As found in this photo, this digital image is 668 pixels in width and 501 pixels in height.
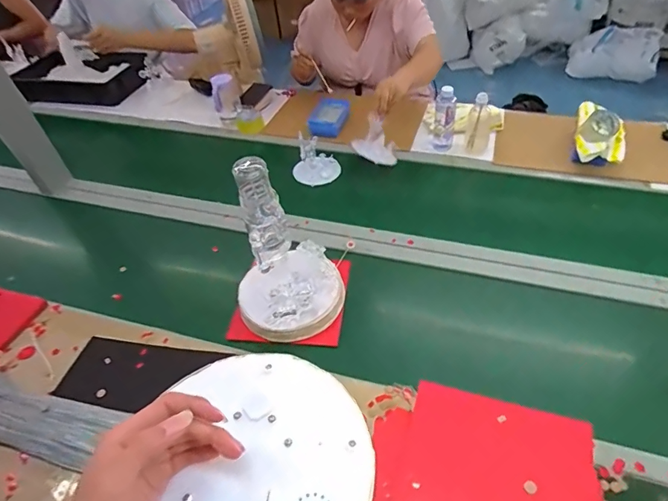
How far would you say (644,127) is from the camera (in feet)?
3.867

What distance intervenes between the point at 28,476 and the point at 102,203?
28.40 inches

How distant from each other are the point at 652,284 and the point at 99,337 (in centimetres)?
110.9

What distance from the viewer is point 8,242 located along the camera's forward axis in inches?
53.05

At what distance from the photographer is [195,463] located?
0.360 m

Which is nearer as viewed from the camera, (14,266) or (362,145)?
(362,145)

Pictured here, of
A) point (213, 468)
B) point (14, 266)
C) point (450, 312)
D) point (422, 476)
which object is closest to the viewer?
point (213, 468)

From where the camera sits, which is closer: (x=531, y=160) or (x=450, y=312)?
(x=450, y=312)

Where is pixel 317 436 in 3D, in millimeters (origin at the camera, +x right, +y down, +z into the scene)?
(-13, 160, 371)

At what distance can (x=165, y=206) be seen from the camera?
1185 mm

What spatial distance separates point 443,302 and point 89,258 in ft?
3.664

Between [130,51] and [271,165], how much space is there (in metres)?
1.027

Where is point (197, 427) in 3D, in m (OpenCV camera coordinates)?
(-0.102, 0.133, 0.329)

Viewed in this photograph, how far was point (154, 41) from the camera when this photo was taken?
1753 mm

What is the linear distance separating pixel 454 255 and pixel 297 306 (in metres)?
0.385

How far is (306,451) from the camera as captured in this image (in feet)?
1.190

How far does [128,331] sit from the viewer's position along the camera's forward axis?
34.64 inches

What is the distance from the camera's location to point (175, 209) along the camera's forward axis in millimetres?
1168

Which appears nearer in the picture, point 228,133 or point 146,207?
point 146,207

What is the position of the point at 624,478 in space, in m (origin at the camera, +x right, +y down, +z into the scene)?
(0.430, 0.337, 0.606)

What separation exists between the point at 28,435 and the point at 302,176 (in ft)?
2.590

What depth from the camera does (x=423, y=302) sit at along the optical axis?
980mm

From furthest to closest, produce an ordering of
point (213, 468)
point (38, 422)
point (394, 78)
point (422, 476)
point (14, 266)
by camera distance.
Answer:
point (14, 266) → point (394, 78) → point (38, 422) → point (422, 476) → point (213, 468)
